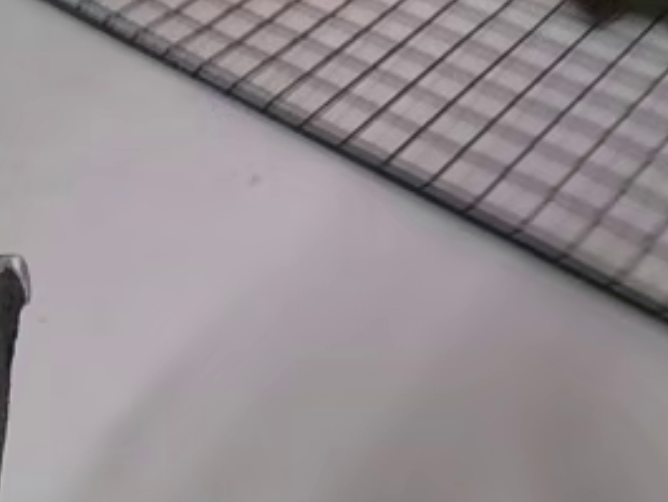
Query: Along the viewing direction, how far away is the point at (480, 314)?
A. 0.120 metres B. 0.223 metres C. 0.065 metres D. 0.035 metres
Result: B
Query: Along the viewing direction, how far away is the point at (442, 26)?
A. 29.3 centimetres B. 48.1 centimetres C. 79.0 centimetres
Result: A
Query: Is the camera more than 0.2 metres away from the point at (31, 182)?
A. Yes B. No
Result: A
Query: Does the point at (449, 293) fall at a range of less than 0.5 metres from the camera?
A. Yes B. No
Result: A
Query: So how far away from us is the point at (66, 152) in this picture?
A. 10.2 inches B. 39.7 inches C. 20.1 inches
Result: A
